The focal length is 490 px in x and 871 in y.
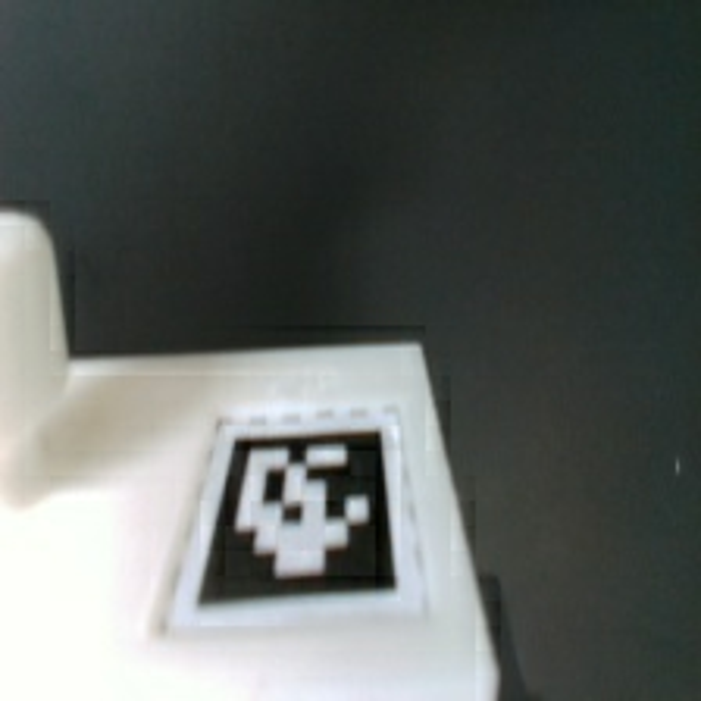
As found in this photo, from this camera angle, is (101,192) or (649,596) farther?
(649,596)

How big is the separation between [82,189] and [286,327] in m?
0.050

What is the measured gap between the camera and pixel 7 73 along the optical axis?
0.109 meters

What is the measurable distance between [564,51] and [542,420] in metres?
0.054

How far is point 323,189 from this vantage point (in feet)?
0.389

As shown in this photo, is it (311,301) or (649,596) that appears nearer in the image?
(311,301)

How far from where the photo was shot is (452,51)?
0.114 meters

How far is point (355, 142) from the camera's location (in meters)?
0.117

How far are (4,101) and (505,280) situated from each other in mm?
120

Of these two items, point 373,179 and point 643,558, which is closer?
point 373,179

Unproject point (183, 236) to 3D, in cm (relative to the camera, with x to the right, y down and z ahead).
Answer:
(-4.1, -1.5, 11.9)

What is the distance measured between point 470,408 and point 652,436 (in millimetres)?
52

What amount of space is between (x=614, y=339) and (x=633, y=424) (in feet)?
0.053

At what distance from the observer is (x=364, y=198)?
0.393ft

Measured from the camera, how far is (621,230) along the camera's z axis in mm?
126

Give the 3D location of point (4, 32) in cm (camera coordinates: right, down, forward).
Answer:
(-7.7, -3.8, 10.8)

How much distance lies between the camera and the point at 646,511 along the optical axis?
0.142 metres

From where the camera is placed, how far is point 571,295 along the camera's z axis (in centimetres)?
12.8

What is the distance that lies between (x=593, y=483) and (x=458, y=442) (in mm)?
40

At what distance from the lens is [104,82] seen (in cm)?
11.1

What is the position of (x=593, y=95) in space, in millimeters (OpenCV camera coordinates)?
(57, -34, 118)
